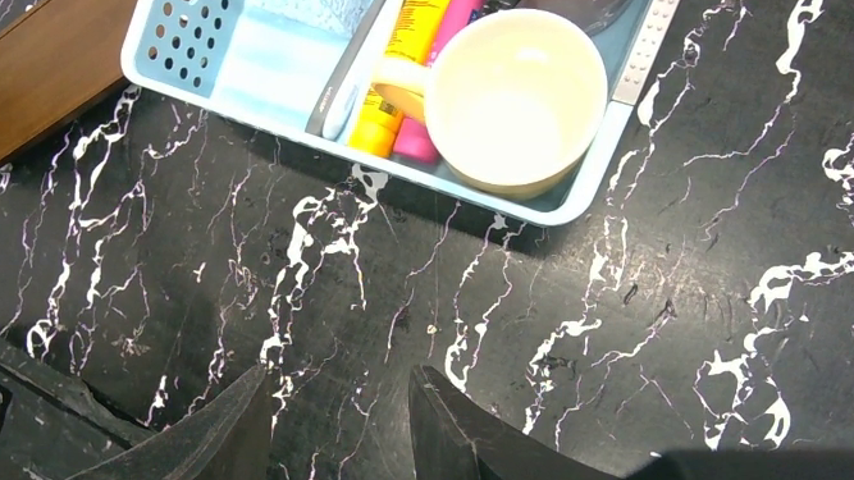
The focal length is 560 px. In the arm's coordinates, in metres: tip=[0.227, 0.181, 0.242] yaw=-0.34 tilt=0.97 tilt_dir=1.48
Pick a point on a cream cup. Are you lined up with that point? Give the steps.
Cream cup: at (507, 97)
Where the gripper would land if lowered straight down: (452, 345)
Offset right in the picture ≈ 0.045 m
Offset up in the picture ≈ 0.116 m
Picture right, in the arm's axes = (cos(yaw), sin(yaw)) = (cos(-0.34), sin(-0.34)) = (0.943, -0.333)
Picture up, in the arm's axes = (-sin(yaw), cos(yaw)) = (0.333, 0.943)
Move = offset right · picture right + offset up · picture up = 0.045 · (0.943, -0.333) + 0.116 · (0.333, 0.943) = (0.081, 0.094) m
Goal = tip + move = (0.227, 0.181) + (0.081, 0.094) = (0.308, 0.275) m
Distance to move = √(0.081² + 0.094²) = 0.124 m
Lined up (within 0.02 m)? 0.124 ≥ 0.02, so no
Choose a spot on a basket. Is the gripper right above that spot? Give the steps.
Basket: at (236, 49)
Where the gripper would land if lowered straight down: (452, 345)
Offset right in the picture ≈ -0.155 m
Offset up in the picture ≈ 0.223 m
Picture right, in the arm's axes = (cos(yaw), sin(yaw)) = (cos(-0.34), sin(-0.34)) = (0.943, -0.333)
Picture up, in the arm's axes = (-sin(yaw), cos(yaw)) = (0.333, 0.943)
Move = offset right · picture right + offset up · picture up = -0.155 · (0.943, -0.333) + 0.223 · (0.333, 0.943) = (-0.072, 0.262) m
Goal = tip + move = (0.227, 0.181) + (-0.072, 0.262) = (0.155, 0.443) m
Distance to move = √((-0.072)² + 0.262²) = 0.272 m
Lined up (within 0.02 m)? 0.272 ≥ 0.02, so no
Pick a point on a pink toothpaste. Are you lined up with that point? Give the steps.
Pink toothpaste: at (412, 147)
Where the gripper would land if lowered straight down: (452, 345)
Offset right in the picture ≈ -0.017 m
Offset up in the picture ≈ 0.124 m
Picture right, in the arm's axes = (cos(yaw), sin(yaw)) = (cos(-0.34), sin(-0.34)) = (0.943, -0.333)
Picture up, in the arm's axes = (-sin(yaw), cos(yaw)) = (0.333, 0.943)
Move = offset right · picture right + offset up · picture up = -0.017 · (0.943, -0.333) + 0.124 · (0.333, 0.943) = (0.025, 0.123) m
Goal = tip + move = (0.227, 0.181) + (0.025, 0.123) = (0.252, 0.304) m
Distance to move = √(0.025² + 0.123²) = 0.126 m
Lined up (within 0.02 m)? 0.126 ≥ 0.02, so no
